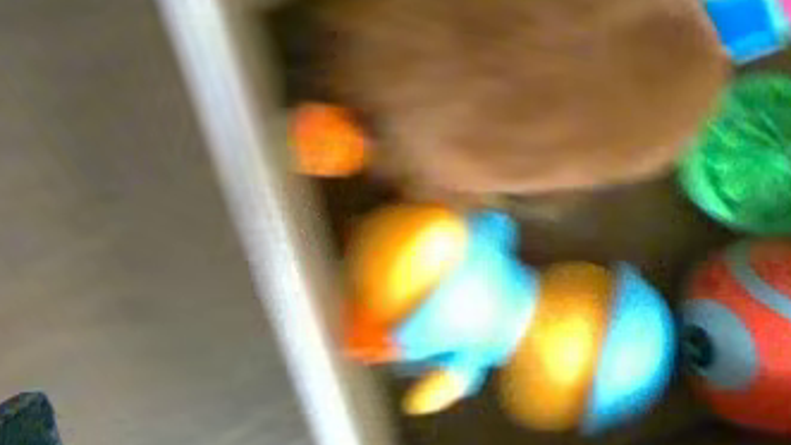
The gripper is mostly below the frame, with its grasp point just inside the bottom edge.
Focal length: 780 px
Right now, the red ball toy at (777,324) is 6.8 inches from the gripper tips.
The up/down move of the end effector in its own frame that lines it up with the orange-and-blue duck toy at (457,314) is 2.5 inches down.
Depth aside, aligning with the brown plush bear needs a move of 0.8 inches to the right and 0.3 inches up.
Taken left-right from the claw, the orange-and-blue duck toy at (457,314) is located 0.2 inches to the right.
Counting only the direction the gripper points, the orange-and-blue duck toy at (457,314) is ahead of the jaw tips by 4.2 inches.
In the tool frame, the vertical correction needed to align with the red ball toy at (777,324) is 3.0 inches down.
